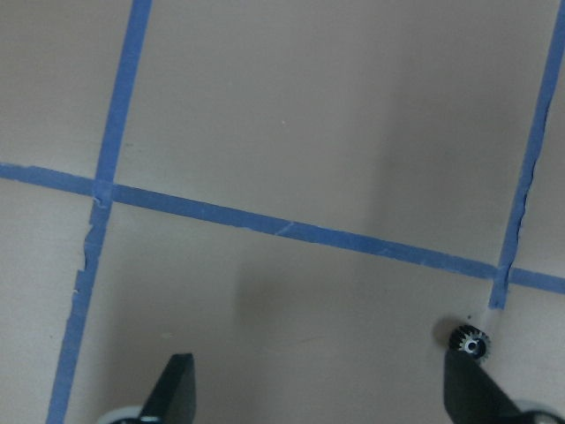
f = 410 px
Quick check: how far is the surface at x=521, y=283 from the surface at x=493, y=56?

141 millimetres

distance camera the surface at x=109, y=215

229 millimetres

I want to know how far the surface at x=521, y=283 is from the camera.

255 millimetres

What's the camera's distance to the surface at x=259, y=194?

237 millimetres

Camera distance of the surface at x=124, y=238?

230 millimetres

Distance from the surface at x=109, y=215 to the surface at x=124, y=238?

15 millimetres

